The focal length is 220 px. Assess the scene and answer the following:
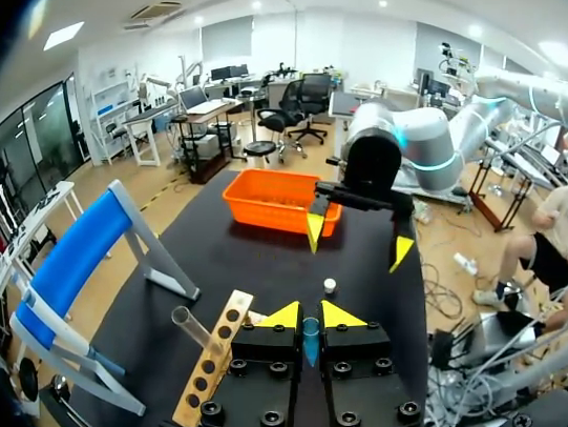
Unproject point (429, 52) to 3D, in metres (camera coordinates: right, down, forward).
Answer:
(2.990, -3.573, 3.084)

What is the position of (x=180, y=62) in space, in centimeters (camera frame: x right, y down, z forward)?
(-274.9, -378.3, 424.6)

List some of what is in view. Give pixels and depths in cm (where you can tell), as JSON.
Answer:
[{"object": "rack", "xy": [212, 361], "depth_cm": 25.2}, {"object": "tube", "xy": [309, 343]}]

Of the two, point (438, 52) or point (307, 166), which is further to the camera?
point (438, 52)

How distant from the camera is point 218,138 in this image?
2.60 metres

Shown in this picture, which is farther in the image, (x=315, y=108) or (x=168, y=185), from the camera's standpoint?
(x=315, y=108)

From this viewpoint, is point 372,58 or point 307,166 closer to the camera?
point 307,166

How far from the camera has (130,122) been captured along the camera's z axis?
7.725 feet

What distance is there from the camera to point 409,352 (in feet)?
0.98

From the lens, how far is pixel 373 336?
73 mm

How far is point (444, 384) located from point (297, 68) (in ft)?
18.19

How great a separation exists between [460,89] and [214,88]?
5.02 m

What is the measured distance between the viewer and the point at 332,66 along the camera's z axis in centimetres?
362.4

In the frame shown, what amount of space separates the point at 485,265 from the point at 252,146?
7.748 ft

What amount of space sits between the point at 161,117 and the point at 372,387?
5313 mm

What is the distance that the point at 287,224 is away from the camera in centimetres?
54.8

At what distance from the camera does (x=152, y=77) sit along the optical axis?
1.90 metres

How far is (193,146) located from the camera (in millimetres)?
2052
